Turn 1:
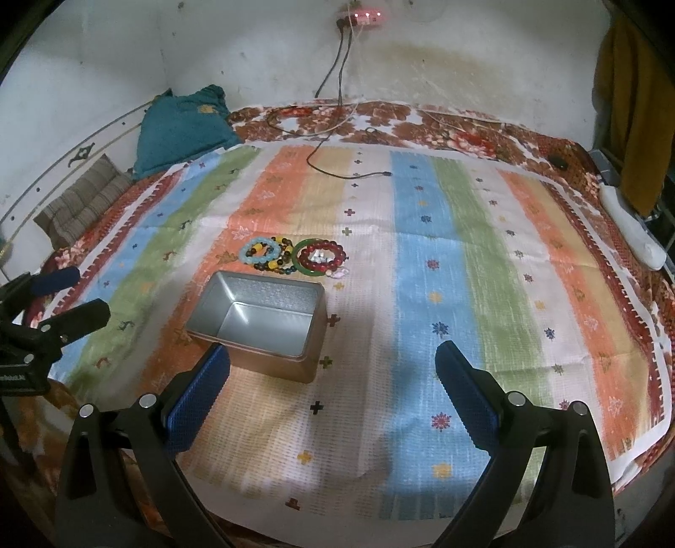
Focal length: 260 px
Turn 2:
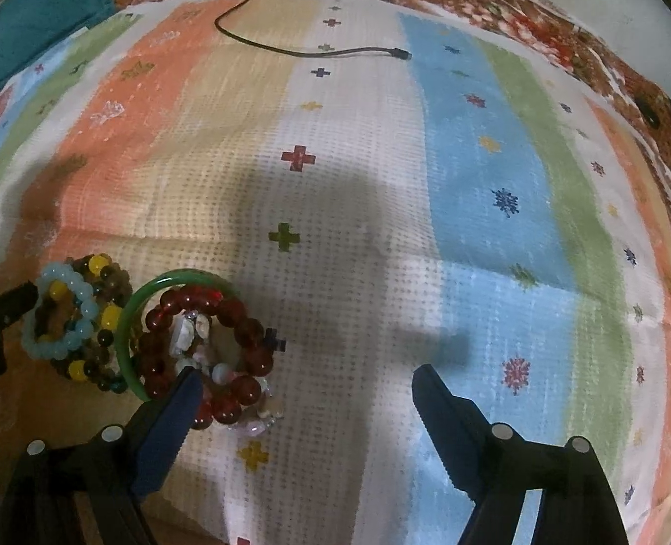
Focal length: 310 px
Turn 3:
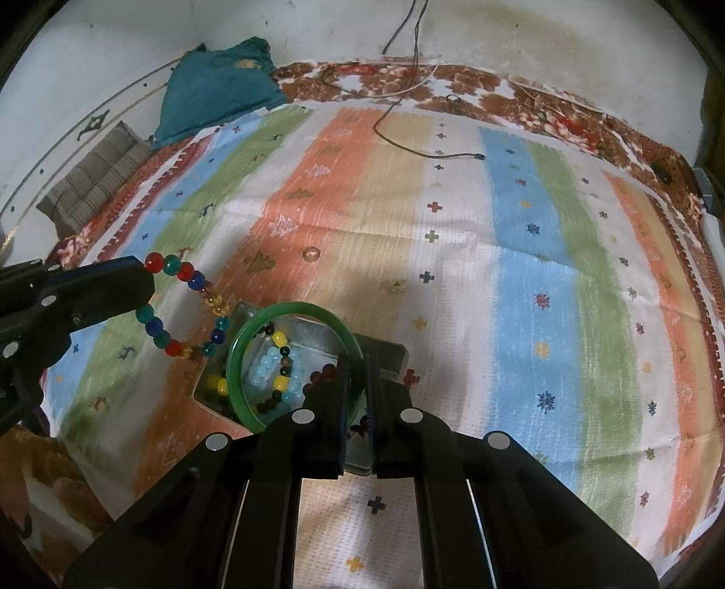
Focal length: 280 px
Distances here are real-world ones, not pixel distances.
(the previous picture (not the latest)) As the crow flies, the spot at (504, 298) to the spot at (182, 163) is 0.215m.
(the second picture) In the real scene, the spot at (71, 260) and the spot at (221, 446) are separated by 0.152m, point to point.
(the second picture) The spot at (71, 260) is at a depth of 0.143m.
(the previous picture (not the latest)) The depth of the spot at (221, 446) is 0.122m.
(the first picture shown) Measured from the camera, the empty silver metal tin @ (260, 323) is 0.321m away.
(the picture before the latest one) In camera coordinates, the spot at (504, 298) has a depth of 0.157m.
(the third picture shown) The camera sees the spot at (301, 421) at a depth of 0.074m.
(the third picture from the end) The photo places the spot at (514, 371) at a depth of 0.258m.
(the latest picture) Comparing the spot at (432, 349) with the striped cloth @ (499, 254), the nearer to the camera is the spot at (432, 349).
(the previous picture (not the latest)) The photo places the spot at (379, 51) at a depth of 0.246m.
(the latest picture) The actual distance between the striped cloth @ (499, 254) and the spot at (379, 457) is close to 0.293m.
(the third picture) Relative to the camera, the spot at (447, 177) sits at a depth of 0.388m.
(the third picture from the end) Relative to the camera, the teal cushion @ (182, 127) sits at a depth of 0.725m.
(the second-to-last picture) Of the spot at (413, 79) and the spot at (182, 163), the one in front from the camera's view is the spot at (182, 163).
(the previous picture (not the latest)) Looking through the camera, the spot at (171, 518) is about 0.102m away.
